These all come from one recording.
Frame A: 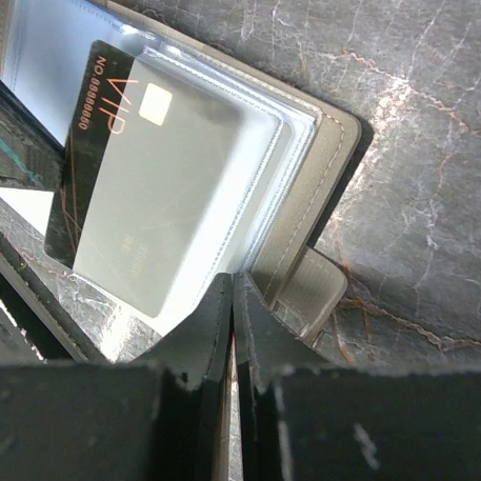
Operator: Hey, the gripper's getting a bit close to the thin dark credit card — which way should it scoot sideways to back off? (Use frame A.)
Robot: Right.
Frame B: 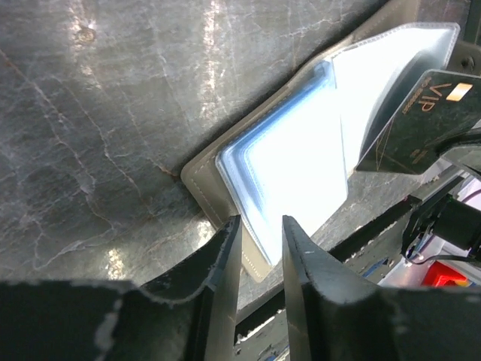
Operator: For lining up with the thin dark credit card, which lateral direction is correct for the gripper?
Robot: Right.
